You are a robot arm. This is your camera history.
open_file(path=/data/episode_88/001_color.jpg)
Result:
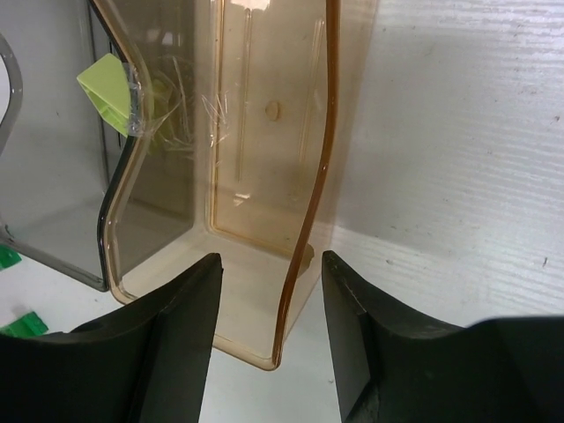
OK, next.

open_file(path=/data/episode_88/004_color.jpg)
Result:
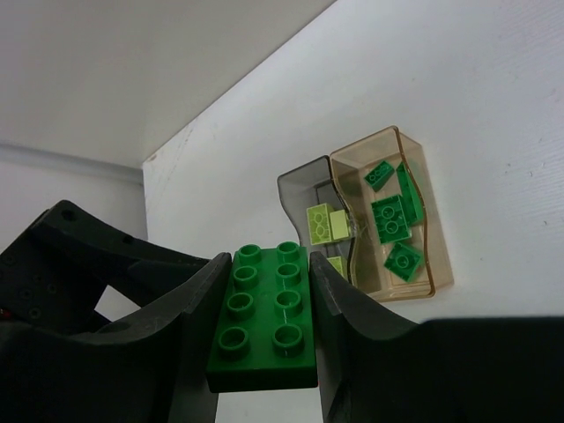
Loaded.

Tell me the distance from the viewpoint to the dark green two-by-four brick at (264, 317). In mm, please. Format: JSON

{"estimate_mm": 110}

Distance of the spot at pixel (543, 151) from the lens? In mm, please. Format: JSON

{"estimate_mm": 297}

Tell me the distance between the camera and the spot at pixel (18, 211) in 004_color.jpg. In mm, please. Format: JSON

{"estimate_mm": 723}

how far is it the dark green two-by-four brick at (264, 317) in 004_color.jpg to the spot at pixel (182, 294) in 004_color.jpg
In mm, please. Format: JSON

{"estimate_mm": 28}

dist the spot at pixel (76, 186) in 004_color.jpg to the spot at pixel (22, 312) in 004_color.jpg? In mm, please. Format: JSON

{"estimate_mm": 781}

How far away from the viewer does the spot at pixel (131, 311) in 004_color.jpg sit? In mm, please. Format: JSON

{"estimate_mm": 825}

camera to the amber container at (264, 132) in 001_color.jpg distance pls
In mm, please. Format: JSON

{"estimate_mm": 163}

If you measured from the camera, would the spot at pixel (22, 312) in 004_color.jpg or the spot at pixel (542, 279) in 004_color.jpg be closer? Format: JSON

{"estimate": "spot at pixel (22, 312) in 004_color.jpg"}

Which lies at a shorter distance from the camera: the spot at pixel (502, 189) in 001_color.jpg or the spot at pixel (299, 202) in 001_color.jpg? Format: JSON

{"estimate": "spot at pixel (502, 189) in 001_color.jpg"}

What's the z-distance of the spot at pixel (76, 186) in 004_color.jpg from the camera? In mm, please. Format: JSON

{"estimate_mm": 828}

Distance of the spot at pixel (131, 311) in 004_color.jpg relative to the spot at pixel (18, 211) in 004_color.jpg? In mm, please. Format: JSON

{"estimate_mm": 324}

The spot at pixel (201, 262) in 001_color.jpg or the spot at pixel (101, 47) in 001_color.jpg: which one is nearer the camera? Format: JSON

{"estimate": "spot at pixel (201, 262) in 001_color.jpg"}

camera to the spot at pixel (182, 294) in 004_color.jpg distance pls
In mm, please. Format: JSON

{"estimate_mm": 97}

